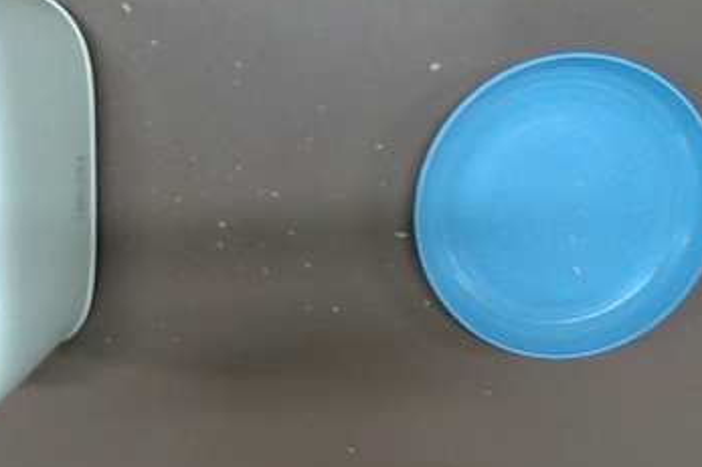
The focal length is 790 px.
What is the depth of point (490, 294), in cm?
53.1
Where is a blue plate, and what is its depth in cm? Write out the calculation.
Position in the image: (569, 184)
Opposite edges: (568, 55), (568, 356)
Size in the image = 356 - 55 = 301 px
Physical size ≈ 19.8 cm
Depth = focal length × physical size / size in the image = 790 × 19.8 / 301 = 52.0 cm
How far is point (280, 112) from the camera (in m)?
0.505
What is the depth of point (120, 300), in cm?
53.6
